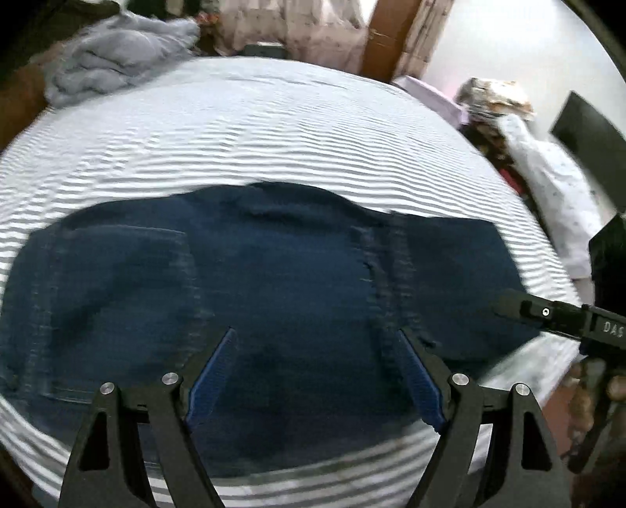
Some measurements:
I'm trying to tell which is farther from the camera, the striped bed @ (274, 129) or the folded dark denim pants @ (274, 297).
The striped bed
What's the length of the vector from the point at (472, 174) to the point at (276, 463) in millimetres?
787mm
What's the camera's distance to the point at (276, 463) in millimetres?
142mm
